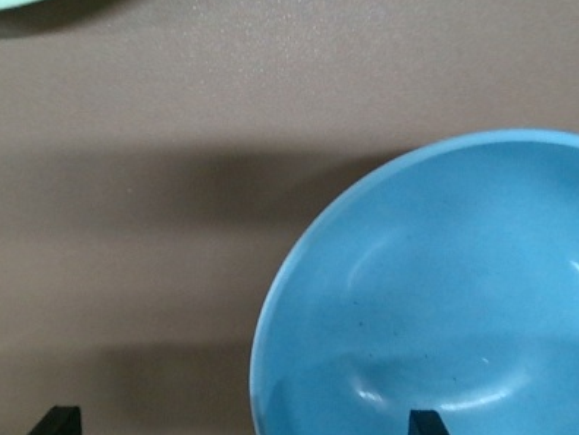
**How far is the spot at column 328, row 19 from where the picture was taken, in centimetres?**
18.3 centimetres.

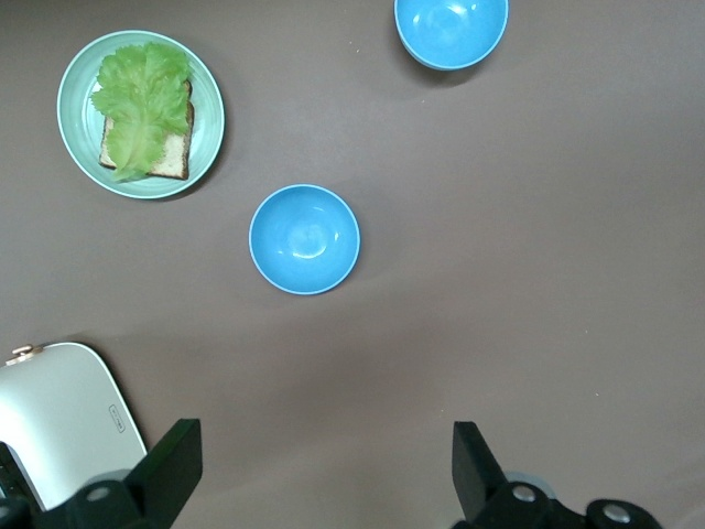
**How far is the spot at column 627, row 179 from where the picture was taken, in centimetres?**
58.3 centimetres.

